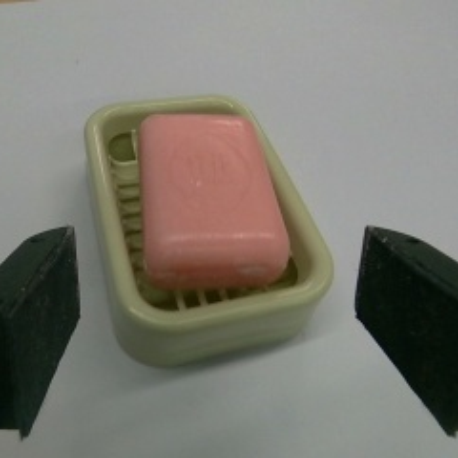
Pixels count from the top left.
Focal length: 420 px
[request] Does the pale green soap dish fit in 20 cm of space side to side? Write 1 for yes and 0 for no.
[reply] 1
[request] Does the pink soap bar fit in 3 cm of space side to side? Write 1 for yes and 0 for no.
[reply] 0
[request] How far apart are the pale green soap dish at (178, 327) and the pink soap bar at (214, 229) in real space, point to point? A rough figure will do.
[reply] ~4 cm
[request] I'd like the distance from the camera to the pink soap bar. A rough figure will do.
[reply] ~15 cm
